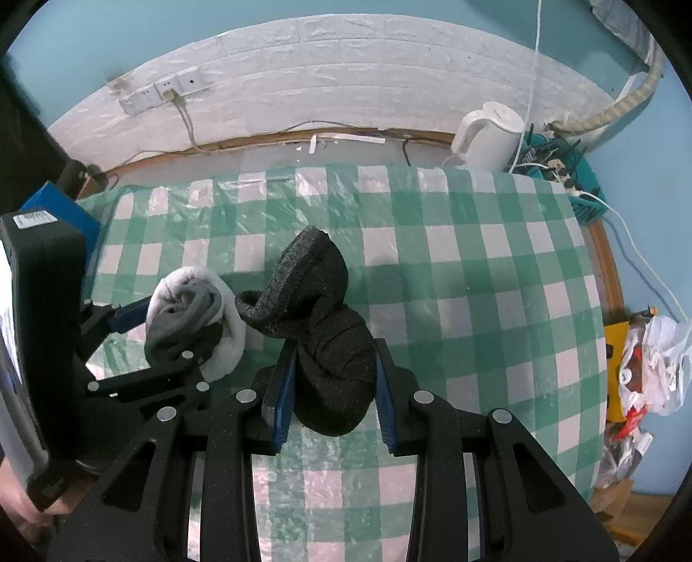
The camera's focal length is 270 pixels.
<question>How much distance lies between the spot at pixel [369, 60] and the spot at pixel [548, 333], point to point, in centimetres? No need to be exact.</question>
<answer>Approximately 69 cm.</answer>
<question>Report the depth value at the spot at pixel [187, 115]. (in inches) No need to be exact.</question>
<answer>Approximately 25 in.</answer>
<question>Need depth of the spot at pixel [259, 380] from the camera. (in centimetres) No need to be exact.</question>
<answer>Approximately 9 cm.</answer>
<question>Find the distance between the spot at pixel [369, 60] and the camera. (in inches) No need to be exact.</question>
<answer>Approximately 20 in.</answer>
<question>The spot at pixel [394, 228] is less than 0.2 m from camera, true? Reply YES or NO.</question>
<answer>NO.</answer>
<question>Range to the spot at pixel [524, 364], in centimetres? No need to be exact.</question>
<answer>Approximately 19 cm.</answer>
